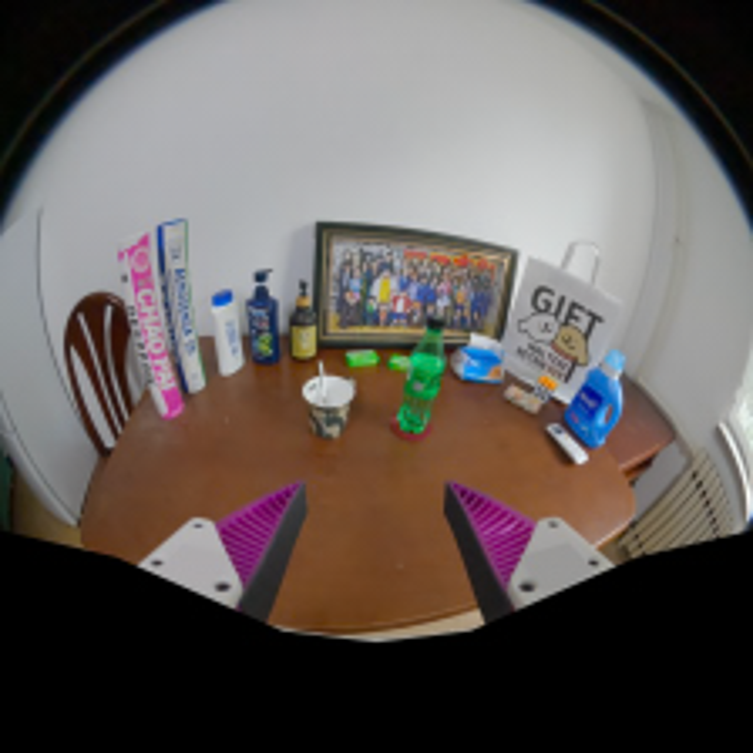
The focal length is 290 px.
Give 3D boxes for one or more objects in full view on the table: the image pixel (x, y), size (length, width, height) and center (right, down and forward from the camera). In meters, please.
paper cup: [331, 398], [0.091, 0.091, 0.094], [-0.089, 0.063, 0.563] m

